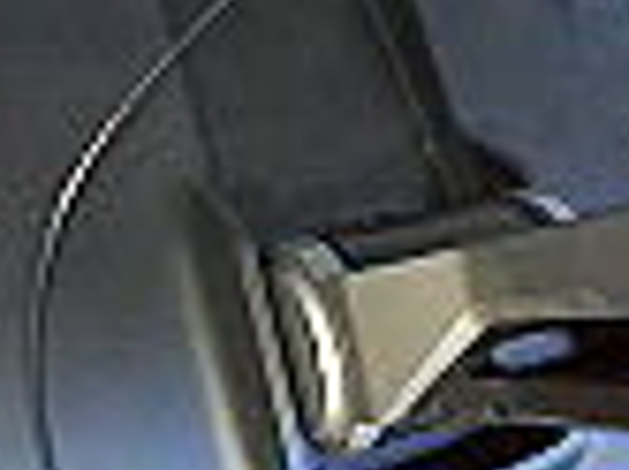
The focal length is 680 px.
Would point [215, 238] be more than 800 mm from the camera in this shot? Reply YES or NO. NO
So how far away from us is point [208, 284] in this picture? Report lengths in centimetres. 40.4 cm or so.
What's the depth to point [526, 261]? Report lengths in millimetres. Point [526, 261] sits about 239 mm away.
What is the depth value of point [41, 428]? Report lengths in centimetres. Roughly 35.8 cm from the viewpoint.
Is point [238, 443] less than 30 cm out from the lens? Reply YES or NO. NO
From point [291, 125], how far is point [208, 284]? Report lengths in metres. Estimated: 0.154 m.
